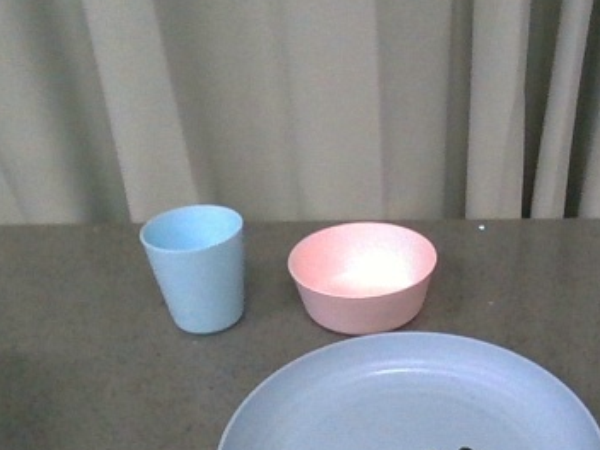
How far from the camera would you say the plate is? Answer in a sentence.
Answer: The distance between the lens and the plate is 42 cm.
Teleop here, how wide is the cup located at (184, 273) so I can set the jaws? Answer in a sentence.
Answer: The real-world width of the cup located at (184, 273) is close to 7 cm.
How long is the cup located at (184, 273) at its longest point? Answer in a sentence.
Answer: Along its longest axis, the cup located at (184, 273) measures 10 cm.
Tell me the distance from the camera to the cup located at (184, 273). Answer in a sentence.
Answer: The cup located at (184, 273) is at a depth of 50 cm.
Taking depth into account, what's the distance between the plate located at (321, 449) and the cup located at (184, 273)? Answer in a sentence.
Answer: The actual distance between the plate located at (321, 449) and the cup located at (184, 273) is close to 18 cm.
